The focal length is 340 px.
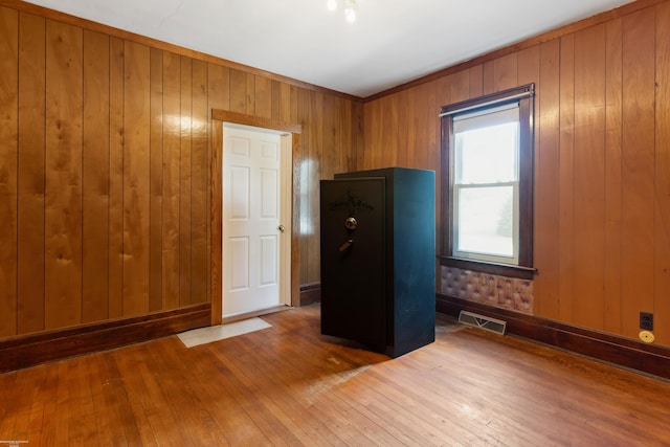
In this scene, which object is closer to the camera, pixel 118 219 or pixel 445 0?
pixel 445 0

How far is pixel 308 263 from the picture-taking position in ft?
13.6

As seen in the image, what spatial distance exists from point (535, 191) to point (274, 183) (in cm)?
267

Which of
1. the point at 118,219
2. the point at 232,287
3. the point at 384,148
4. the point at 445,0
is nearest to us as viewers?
the point at 445,0

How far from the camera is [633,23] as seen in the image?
2.44 meters

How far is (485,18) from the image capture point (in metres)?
2.64

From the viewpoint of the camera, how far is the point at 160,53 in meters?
3.02

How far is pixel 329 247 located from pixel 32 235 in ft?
7.35

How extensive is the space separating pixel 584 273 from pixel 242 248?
320 cm

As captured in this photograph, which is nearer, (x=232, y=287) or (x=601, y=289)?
(x=601, y=289)

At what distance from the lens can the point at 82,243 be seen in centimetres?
269

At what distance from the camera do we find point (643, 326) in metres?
2.42

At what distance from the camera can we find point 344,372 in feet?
7.97

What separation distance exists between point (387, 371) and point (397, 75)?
307cm

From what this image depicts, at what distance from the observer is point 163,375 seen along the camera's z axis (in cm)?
238

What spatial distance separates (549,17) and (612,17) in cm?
43

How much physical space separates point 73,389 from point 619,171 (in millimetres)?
4094

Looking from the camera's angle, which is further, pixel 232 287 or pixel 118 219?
pixel 232 287

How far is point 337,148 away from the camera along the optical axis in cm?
438

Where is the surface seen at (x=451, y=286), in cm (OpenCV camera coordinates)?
(125, 67, 359)

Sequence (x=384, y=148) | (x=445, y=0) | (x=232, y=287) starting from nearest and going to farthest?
(x=445, y=0) → (x=232, y=287) → (x=384, y=148)

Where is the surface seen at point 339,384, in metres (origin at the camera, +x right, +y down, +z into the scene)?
(0.03, 1.08, 2.25)

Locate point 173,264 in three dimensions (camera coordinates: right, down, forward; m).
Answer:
(-1.51, 0.38, 3.13)
